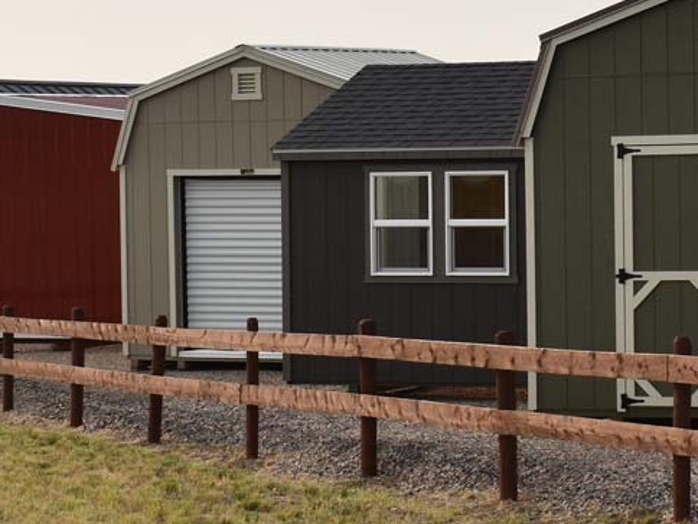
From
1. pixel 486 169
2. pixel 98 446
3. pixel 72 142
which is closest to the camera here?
pixel 98 446

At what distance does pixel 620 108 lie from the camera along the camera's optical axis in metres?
17.8

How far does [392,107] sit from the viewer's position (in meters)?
21.9

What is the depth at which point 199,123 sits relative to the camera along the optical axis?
24.3 meters

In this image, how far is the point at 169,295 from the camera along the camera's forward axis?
2475 centimetres

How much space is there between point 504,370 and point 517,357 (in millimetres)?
216

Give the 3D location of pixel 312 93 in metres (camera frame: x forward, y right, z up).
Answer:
(23.75, -0.41, 1.91)

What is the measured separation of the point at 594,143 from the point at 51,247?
1126cm

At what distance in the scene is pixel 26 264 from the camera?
2771 cm

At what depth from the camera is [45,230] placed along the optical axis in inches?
1083

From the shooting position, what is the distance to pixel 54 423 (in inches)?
763

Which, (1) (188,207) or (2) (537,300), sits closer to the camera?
(2) (537,300)

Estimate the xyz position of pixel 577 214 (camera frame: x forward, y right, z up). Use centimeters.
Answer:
(1807, 199, 41)

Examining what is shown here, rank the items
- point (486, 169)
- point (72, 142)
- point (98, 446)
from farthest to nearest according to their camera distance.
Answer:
1. point (72, 142)
2. point (486, 169)
3. point (98, 446)

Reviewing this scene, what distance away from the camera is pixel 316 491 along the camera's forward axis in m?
14.7

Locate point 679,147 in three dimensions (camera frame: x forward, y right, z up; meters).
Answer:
(17.60, 2.81, 0.97)

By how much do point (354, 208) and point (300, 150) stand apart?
81 cm

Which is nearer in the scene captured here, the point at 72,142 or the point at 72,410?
the point at 72,410

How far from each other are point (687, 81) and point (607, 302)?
2029 millimetres

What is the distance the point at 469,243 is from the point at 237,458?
17.1 feet

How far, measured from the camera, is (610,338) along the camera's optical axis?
18.0 m

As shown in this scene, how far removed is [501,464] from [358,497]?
44.1 inches

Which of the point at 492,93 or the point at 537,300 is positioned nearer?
the point at 537,300
